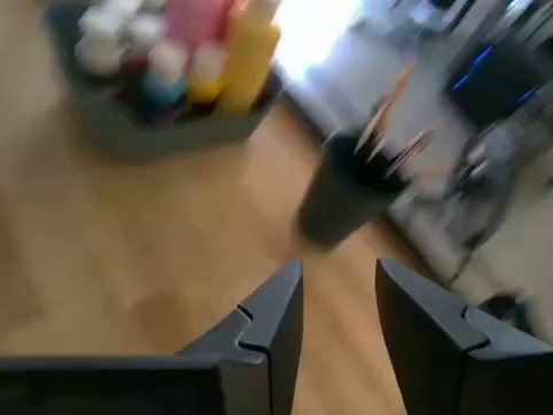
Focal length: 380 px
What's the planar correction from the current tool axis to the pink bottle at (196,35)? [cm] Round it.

11 cm left / 8 cm up

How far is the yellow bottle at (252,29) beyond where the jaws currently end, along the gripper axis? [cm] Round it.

26 cm

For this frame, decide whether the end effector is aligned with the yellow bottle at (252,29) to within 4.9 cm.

no

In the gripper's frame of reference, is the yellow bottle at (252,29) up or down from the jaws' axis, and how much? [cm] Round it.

9 cm up

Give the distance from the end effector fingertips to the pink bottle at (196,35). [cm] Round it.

30 cm

